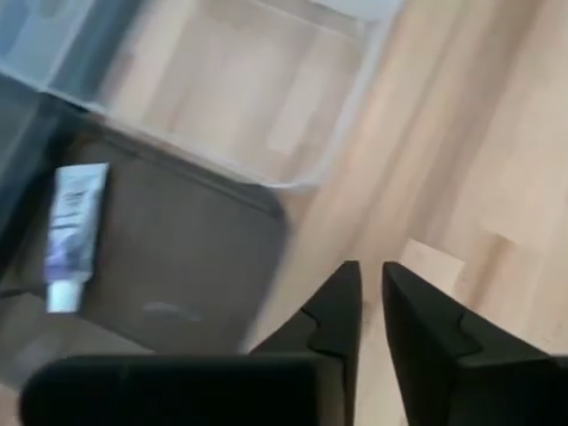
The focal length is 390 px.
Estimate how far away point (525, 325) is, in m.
0.256
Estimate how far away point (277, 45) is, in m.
0.281
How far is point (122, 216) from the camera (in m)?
0.271
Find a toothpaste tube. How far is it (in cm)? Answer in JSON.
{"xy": [80, 179], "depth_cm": 26.4}
